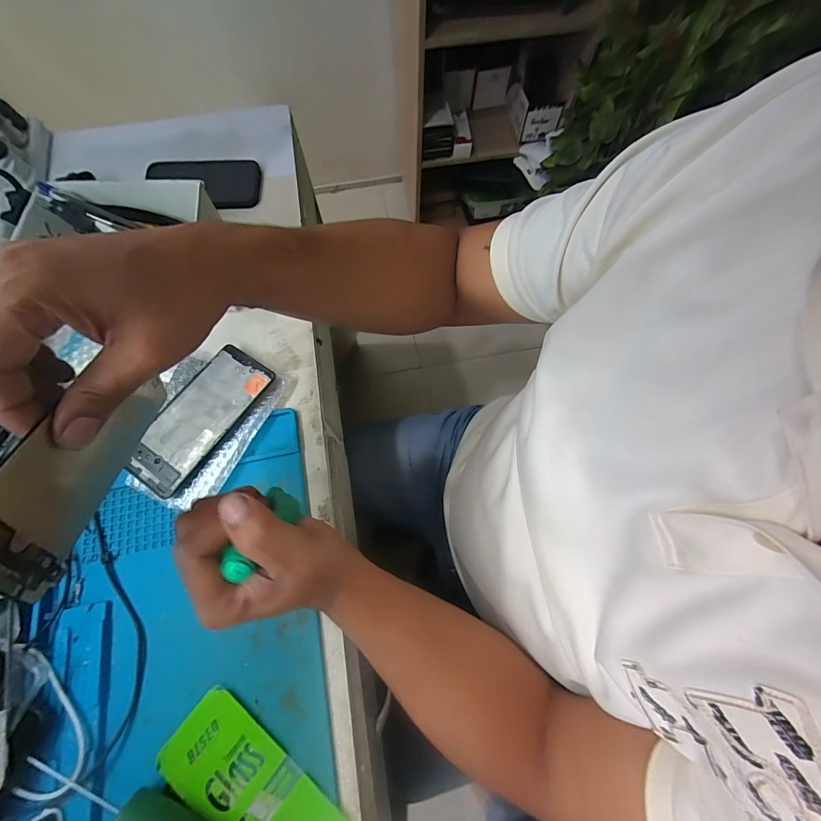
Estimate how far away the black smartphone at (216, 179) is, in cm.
49.9
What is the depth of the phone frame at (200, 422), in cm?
38.1
